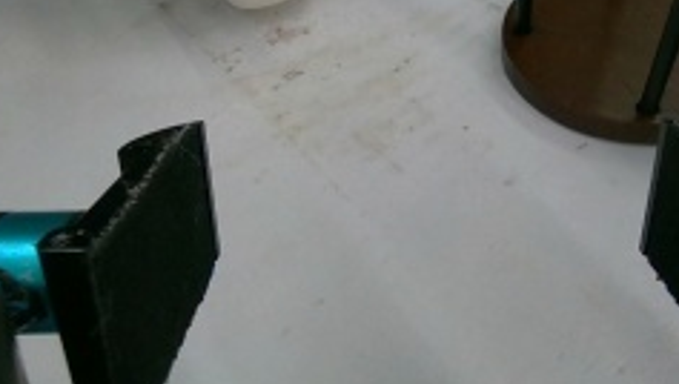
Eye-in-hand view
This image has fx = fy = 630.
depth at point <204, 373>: 7.7 in
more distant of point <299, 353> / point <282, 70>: point <282, 70>
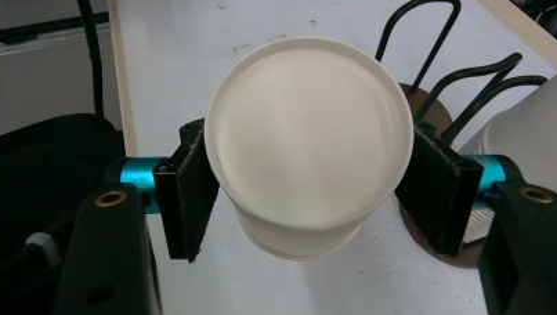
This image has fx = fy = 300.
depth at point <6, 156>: 19.2 in
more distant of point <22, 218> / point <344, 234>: point <22, 218>
